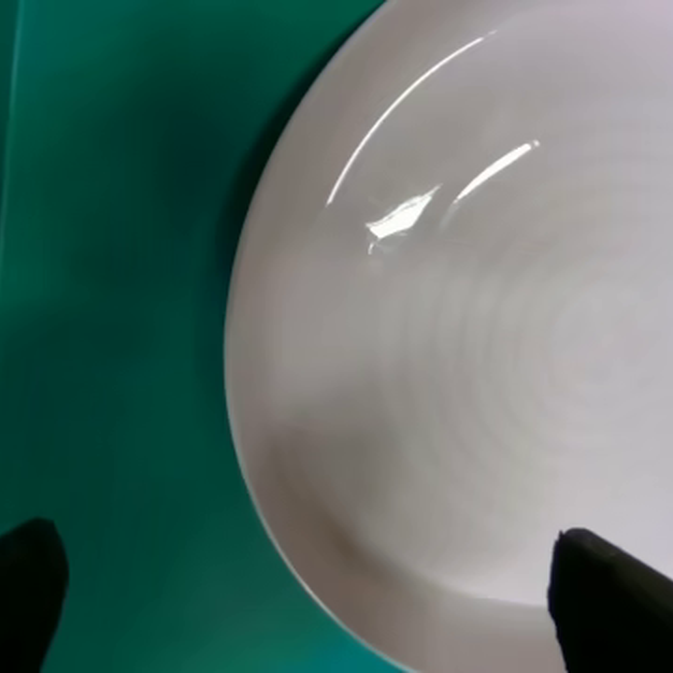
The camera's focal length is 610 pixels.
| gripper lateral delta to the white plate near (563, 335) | Right: 6.4 cm. |
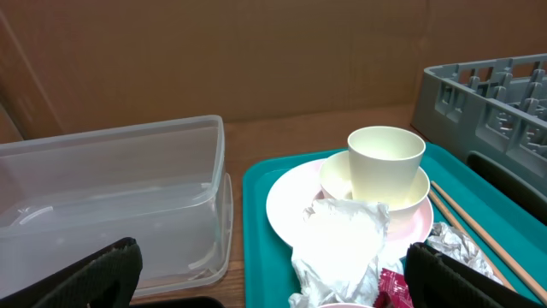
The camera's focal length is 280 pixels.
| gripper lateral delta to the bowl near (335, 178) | Right: 8.0 cm. |
